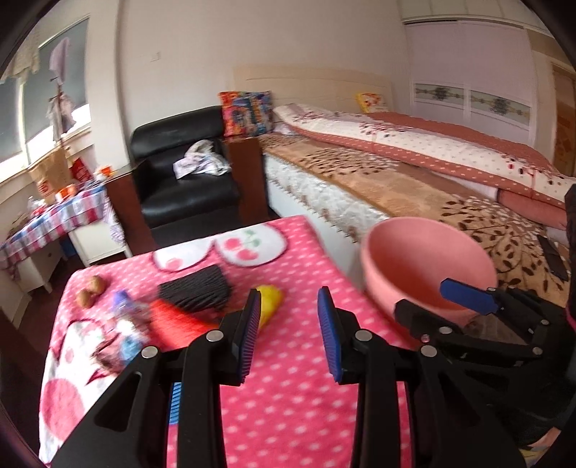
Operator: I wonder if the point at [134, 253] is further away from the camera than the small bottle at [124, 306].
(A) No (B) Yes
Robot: B
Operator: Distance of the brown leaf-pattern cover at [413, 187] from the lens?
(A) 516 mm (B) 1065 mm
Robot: A
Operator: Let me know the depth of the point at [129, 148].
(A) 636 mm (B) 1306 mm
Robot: B
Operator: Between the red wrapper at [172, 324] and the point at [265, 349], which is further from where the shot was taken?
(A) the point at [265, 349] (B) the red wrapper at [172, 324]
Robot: A
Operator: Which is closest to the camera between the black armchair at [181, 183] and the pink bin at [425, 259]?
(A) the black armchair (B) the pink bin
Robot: B
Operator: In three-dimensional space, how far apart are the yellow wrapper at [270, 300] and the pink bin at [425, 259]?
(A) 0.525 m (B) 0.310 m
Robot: B
